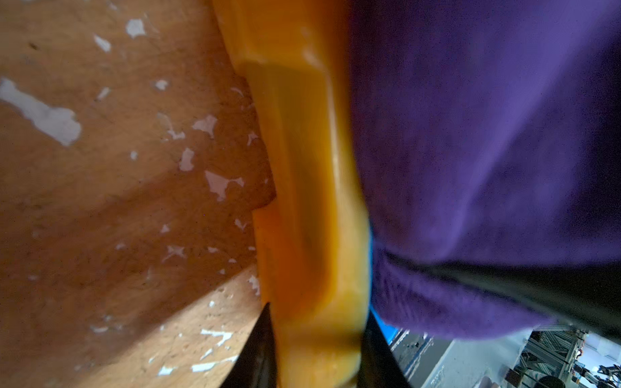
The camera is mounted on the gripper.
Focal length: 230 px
Operator: Relative to the camera, is the floor at [92, 164] farther off than the surface at [173, 283]? Answer yes or no.
Robot: no
Operator: Relative to the camera, is the surface at [260, 191] farther off than the surface at [142, 143]? Answer yes or no.
Robot: yes
Operator: How far from the camera would you say the surface at [139, 255] is in cm? Just the number.
Robot: 9.0
Operator: please estimate depth for the surface at [264, 379]
(Unit: cm) Just the number.
Robot: 7.4
Operator: the camera and the surface at [138, 21] more than 5.3 cm apart? Answer yes or no.
Robot: yes
